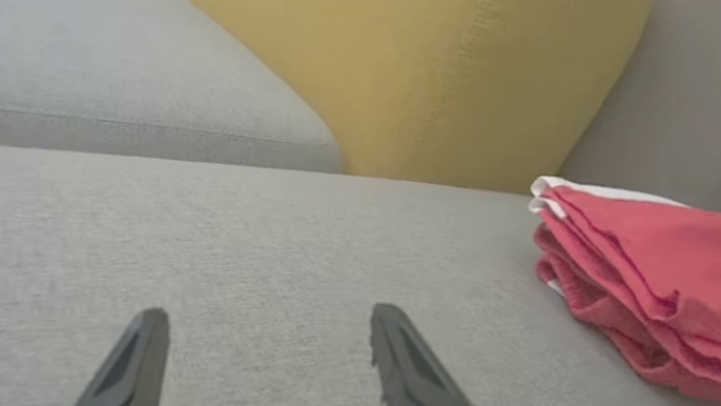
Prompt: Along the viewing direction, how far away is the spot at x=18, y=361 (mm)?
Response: approx. 150 mm

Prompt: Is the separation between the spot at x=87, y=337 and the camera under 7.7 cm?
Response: no

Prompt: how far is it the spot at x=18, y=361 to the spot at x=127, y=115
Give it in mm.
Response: approx. 380 mm

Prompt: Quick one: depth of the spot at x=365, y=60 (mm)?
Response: approx. 720 mm

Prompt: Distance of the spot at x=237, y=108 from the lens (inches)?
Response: approx. 23.1 in

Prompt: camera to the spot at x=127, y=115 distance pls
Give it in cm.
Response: approx. 48.6 cm

